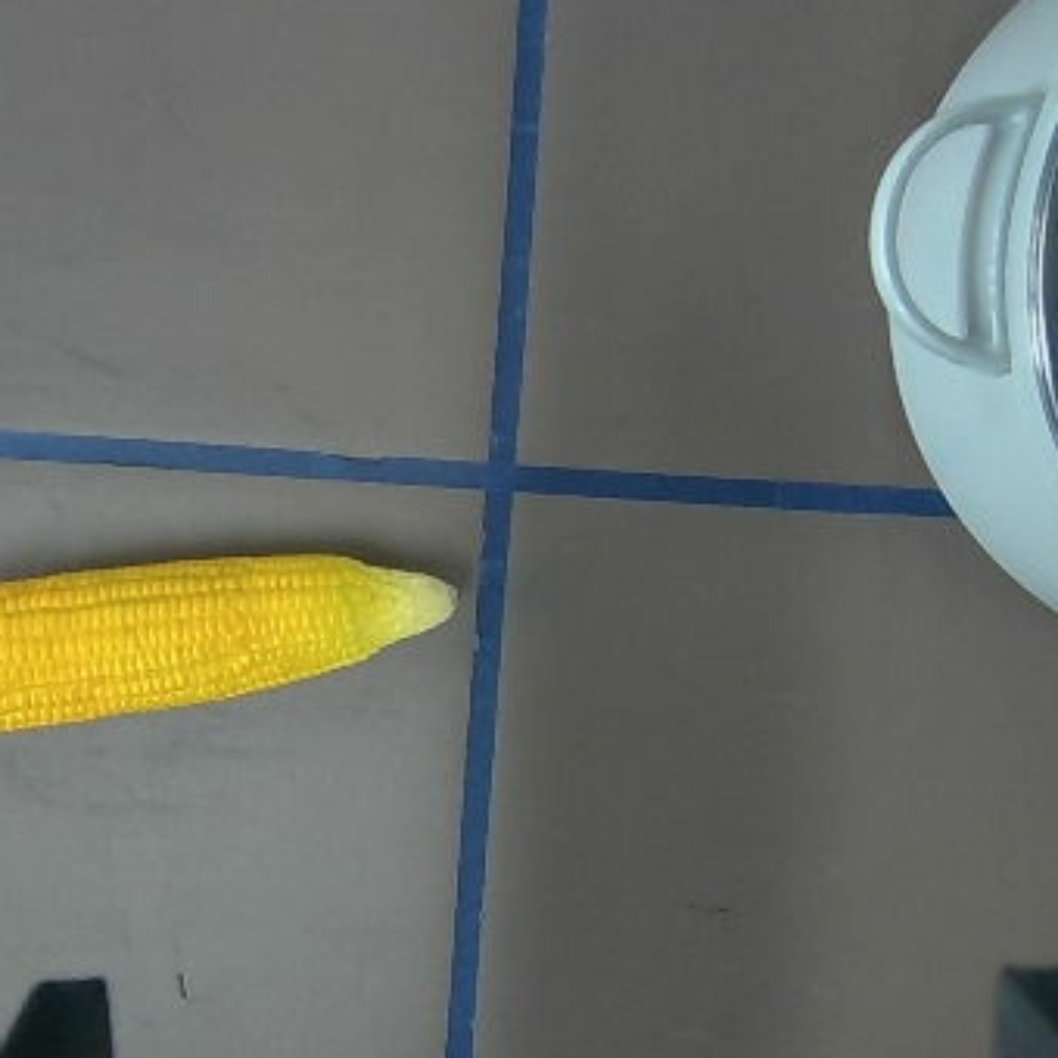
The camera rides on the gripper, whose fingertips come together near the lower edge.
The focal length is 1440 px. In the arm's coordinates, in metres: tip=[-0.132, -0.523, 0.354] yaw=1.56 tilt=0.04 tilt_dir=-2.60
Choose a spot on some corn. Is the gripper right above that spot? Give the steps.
Corn: at (91, 642)
Going straight down, the gripper lands at: (482, 577)
Offset right in the picture ≈ -0.128 m
Offset up in the picture ≈ -0.014 m
Picture right, in the arm's axes = (cos(yaw), sin(yaw)) = (cos(1.56), sin(1.56)) = (0.011, 1.000)
Picture up, in the arm's axes = (-sin(yaw), cos(yaw)) = (-1.000, 0.011)
Move = offset right × picture right + offset up × picture up = -0.128 × (0.011, 1.000) + (-0.014) × (-1.000, 0.011) = (0.013, -0.128) m
New position = tip + move = (-0.132, -0.523) + (0.013, -0.128) = (-0.119, -0.651) m
Length of the move = √(0.013² + (-0.128)²) = 0.129 m
Lined up (within 0.02 m)? 0.129 ≥ 0.02, so no
